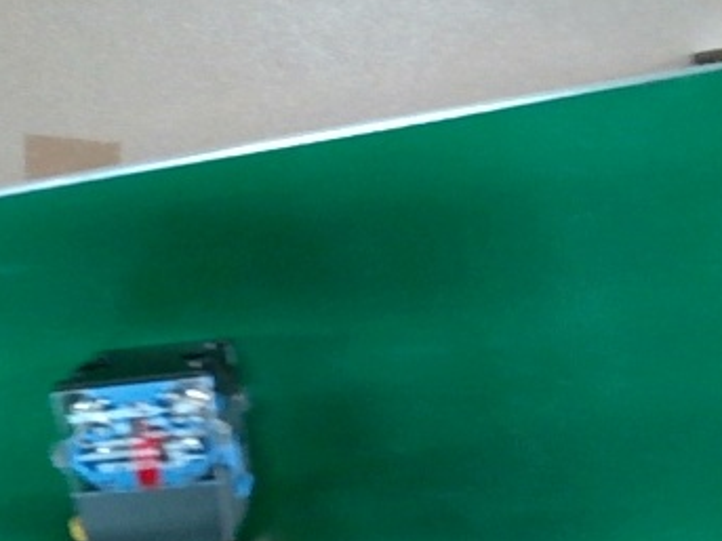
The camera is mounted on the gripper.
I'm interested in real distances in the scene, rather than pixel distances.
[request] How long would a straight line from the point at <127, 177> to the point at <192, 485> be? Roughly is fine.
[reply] 7 cm.
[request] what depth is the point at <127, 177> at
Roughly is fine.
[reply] 18 cm.
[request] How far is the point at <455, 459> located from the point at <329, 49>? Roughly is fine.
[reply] 12 cm.
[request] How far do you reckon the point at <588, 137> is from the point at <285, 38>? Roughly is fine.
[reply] 10 cm.
